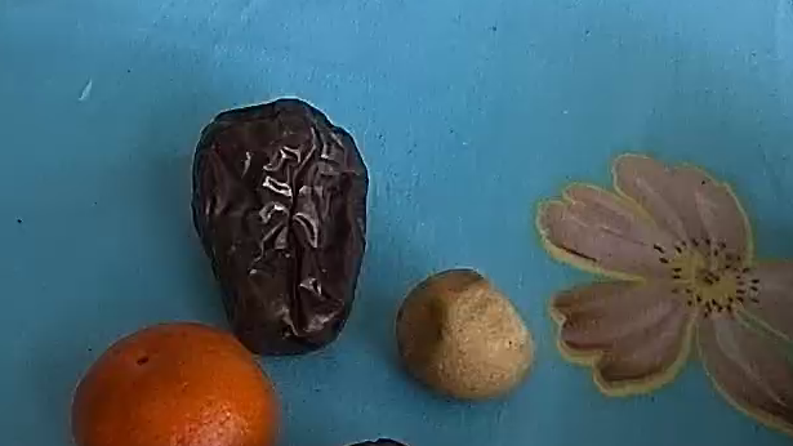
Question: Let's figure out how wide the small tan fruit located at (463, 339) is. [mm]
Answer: 27 mm

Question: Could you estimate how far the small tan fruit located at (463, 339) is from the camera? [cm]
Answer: 14.1 cm

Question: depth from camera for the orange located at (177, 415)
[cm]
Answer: 12.5 cm

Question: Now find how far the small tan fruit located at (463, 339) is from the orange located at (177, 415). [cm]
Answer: 5.3 cm

